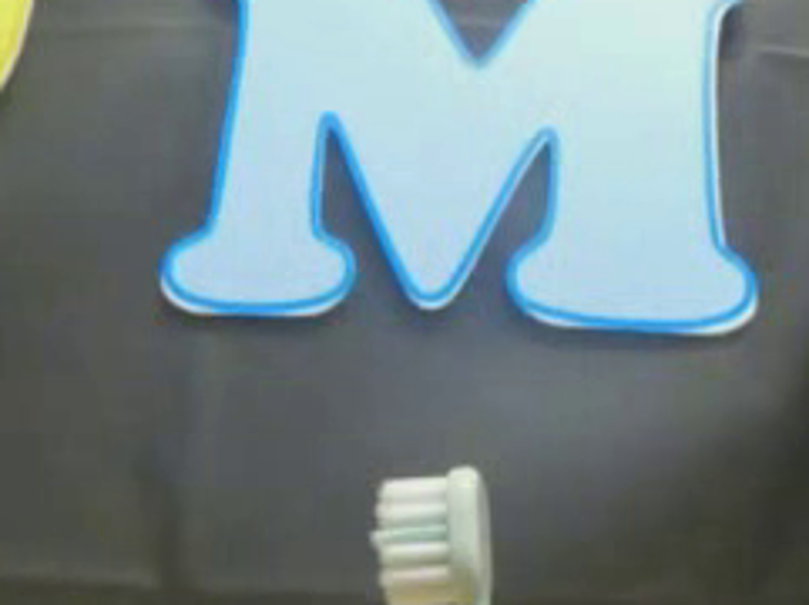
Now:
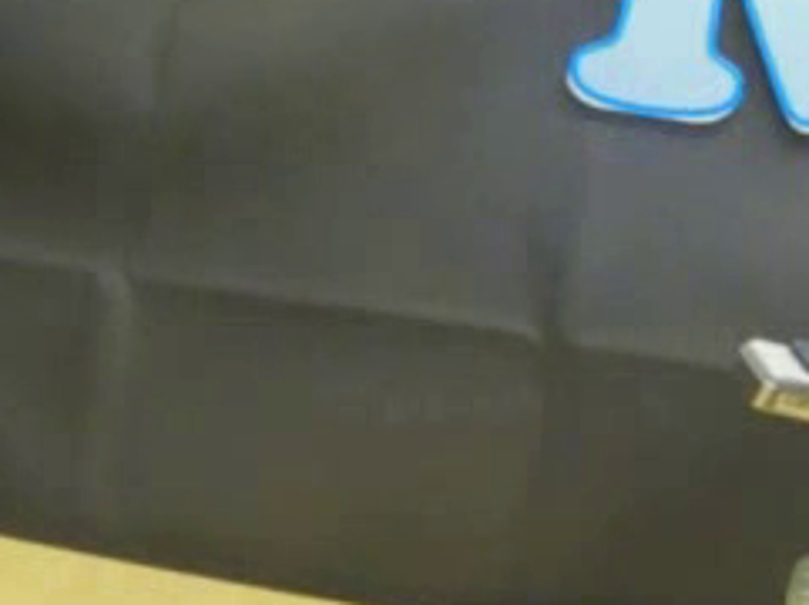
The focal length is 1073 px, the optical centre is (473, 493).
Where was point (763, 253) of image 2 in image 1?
[397, 452]
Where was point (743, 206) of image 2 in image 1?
[369, 402]
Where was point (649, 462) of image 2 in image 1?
out of view
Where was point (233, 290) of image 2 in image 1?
out of view
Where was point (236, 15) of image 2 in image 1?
out of view
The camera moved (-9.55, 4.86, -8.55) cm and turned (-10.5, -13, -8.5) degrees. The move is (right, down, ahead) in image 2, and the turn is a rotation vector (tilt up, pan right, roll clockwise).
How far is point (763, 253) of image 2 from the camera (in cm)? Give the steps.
In image 1: (397, 452)
Lens distortion: too large to triangulate
Estimated depth ≈ 79.1 cm
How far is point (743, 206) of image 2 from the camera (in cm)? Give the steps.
In image 1: (369, 402)
Lens distortion: too large to triangulate
Estimated depth ≈ 78.1 cm
